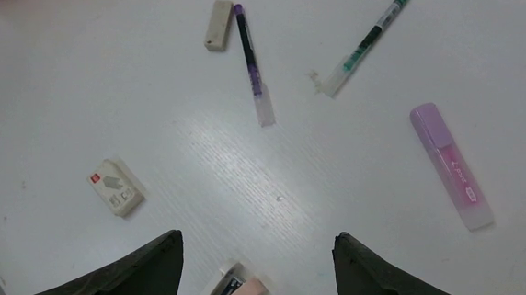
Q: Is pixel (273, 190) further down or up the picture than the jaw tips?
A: In the picture, pixel (273, 190) appears further up.
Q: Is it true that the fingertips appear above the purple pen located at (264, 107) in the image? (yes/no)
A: No.
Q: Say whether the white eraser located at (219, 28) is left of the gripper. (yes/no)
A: yes
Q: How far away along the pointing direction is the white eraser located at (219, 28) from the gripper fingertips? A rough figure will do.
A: I'd say 12 in.
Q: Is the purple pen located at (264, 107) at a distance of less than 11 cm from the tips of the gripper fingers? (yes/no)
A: no
